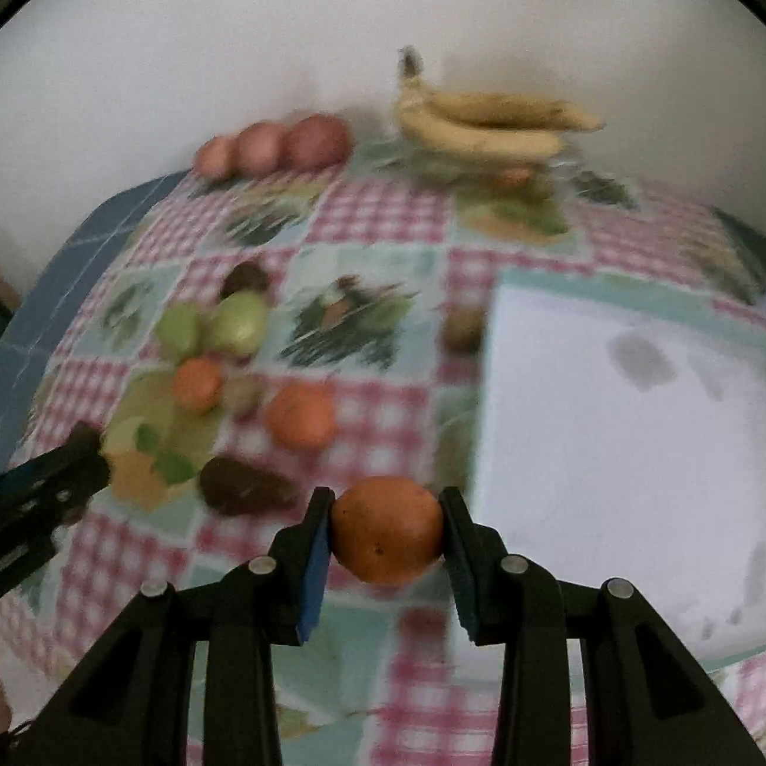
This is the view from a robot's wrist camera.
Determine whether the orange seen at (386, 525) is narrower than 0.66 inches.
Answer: no
